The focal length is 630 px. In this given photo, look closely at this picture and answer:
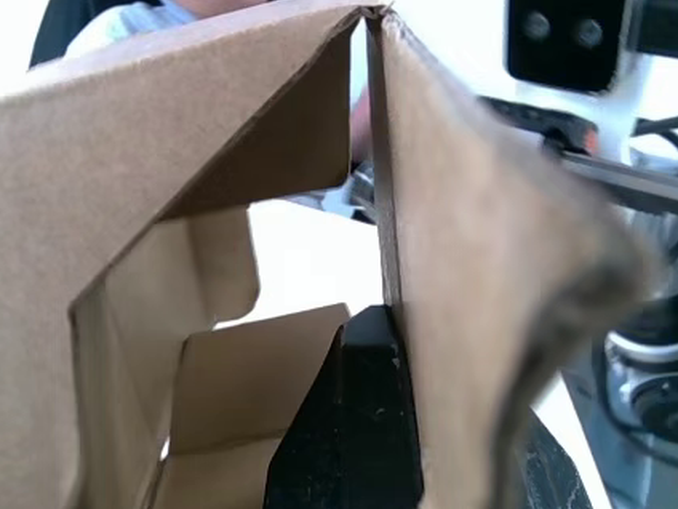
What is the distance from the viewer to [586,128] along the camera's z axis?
205 mm

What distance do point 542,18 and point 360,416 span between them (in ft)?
0.532

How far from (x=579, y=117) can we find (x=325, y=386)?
0.166m

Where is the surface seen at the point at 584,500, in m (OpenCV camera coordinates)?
(0.025, 0.025, 0.063)

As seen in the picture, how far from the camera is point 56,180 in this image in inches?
2.08

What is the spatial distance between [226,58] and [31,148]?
1.8 cm

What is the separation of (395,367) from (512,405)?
0.022 metres

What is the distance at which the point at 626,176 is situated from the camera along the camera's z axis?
7.86 inches

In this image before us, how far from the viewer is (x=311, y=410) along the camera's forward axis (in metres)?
0.068

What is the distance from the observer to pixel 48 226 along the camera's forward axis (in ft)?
0.173

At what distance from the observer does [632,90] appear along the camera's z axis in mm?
194

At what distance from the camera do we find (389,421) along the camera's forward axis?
0.065 m

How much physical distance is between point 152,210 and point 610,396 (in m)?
0.388

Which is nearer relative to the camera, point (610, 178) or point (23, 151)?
point (23, 151)

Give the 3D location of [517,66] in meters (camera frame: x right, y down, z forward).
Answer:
(0.058, -0.061, 0.206)

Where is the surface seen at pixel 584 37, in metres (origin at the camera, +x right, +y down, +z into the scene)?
(0.072, -0.063, 0.185)

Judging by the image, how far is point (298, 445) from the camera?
0.064m

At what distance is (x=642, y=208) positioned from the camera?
0.201 metres

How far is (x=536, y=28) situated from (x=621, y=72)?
0.093ft

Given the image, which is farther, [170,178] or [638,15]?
[638,15]

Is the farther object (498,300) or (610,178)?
(610,178)
